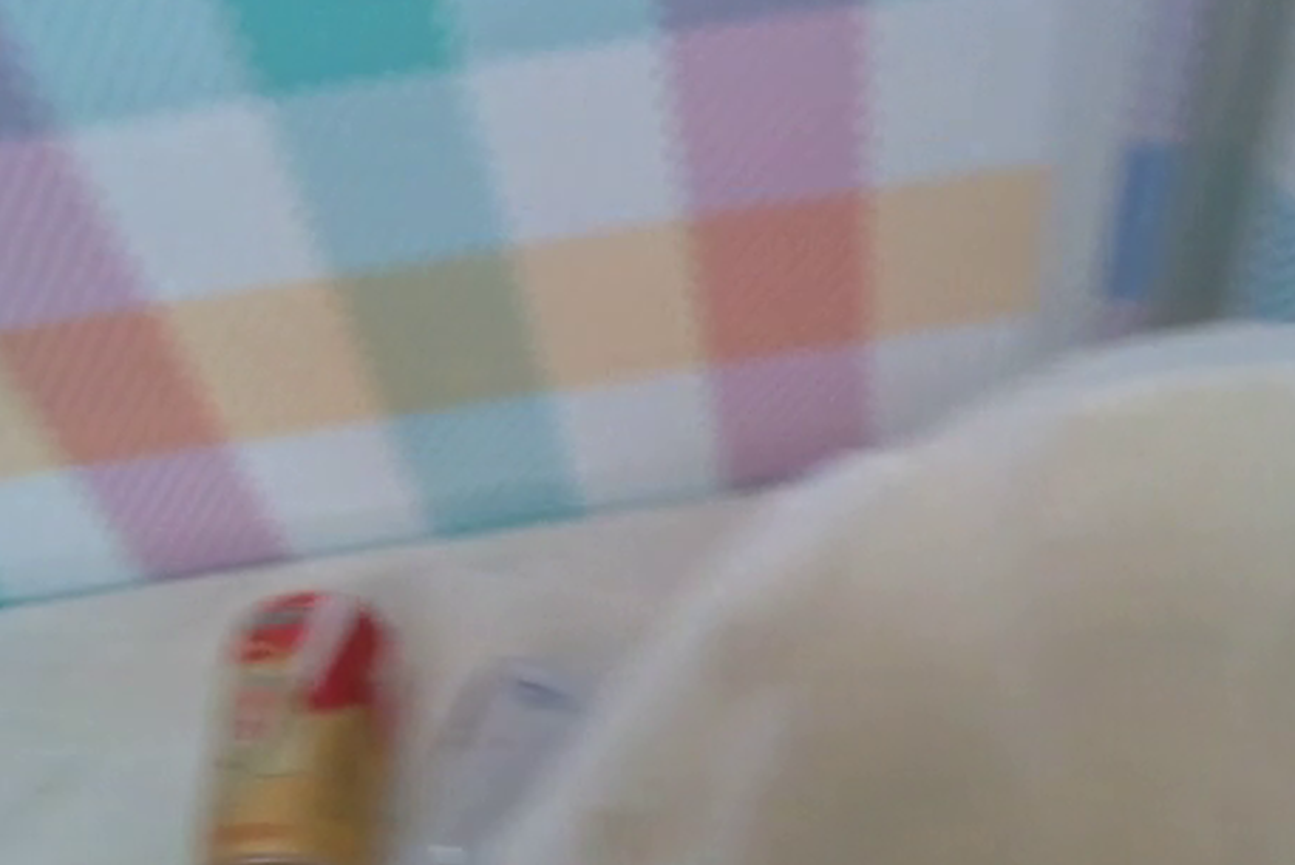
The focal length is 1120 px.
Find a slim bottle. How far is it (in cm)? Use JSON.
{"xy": [290, 835], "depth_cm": 44.6}
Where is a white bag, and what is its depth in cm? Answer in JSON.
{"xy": [1242, 619], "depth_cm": 22.6}
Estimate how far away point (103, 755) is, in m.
0.558
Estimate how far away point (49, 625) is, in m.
0.626
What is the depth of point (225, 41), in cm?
45.2
